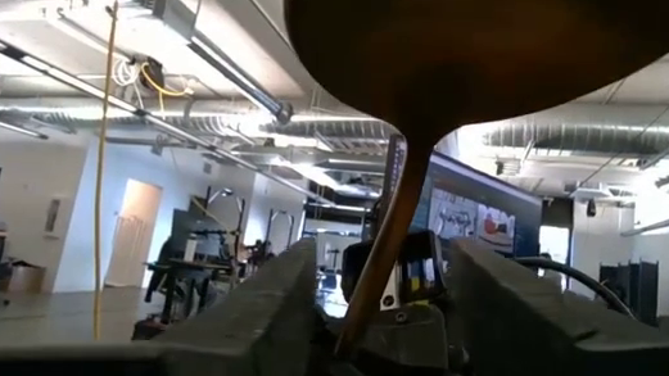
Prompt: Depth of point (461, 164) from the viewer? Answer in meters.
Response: 0.99

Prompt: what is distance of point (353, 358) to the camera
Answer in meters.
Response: 0.13

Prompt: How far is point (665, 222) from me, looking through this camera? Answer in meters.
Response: 4.74

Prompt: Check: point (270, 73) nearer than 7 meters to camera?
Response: yep

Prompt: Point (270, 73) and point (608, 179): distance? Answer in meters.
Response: 4.05

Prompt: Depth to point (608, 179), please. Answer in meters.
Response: 4.74

